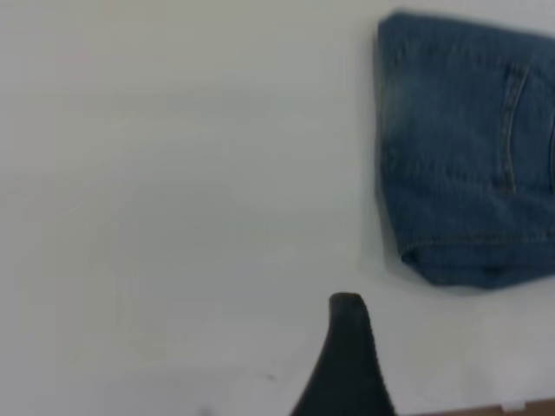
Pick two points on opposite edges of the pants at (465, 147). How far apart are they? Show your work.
Real size ≈ 23.4 cm
Edges: (465, 22), (465, 285)
Size in the image = 285 - 22 = 263 px
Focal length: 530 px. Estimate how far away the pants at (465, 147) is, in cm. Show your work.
Distance = focal length · real size / size in the image = 530 · 23.4 / 263 = 47.2 cm
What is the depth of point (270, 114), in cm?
46.4
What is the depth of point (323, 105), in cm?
47.6
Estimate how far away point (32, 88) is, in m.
0.436
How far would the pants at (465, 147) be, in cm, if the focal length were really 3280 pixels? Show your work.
Distance = focal length · real size / size in the image = 3280 · 23.4 / 263 = 291.8 cm
